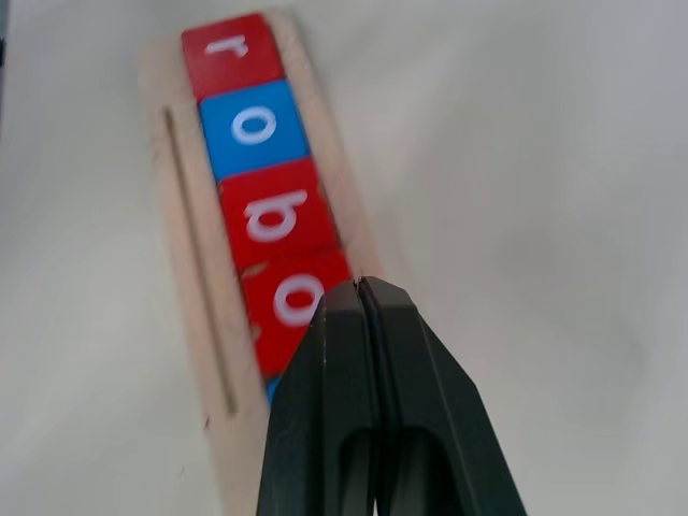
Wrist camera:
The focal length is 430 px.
For the shortest reach from an image edge to the red block near column 232, row 54, should the arm enter from the left or right edge?
a. left
b. right
Answer: a
Assuming grippers parked at each side edge of the image and the closer one picks things up, will the right gripper pick up the pale light-wood narrow tray near column 230, row 386?
a. no
b. yes
Answer: a
